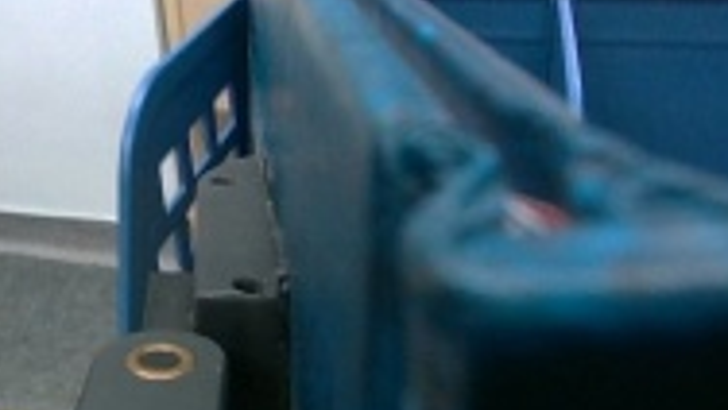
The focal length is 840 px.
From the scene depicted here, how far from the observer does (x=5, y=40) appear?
145.7 cm

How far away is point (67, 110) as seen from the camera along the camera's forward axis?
151.5 centimetres

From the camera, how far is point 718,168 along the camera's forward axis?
0.766ft

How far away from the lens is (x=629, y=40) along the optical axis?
221 mm

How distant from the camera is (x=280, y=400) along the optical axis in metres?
0.093

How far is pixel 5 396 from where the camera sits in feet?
4.289

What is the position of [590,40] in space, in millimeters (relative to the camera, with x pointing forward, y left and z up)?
(222, -56, 42)

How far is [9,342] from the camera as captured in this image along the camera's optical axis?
1.419 m

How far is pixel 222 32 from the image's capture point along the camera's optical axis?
7.93 inches

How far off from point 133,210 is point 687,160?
147mm

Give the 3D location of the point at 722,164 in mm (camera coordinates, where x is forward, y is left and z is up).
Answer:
(233, -90, 11)

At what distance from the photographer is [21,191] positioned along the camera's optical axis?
5.346ft

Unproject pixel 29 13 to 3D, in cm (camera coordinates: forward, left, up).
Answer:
(142.5, 59.9, 34.4)
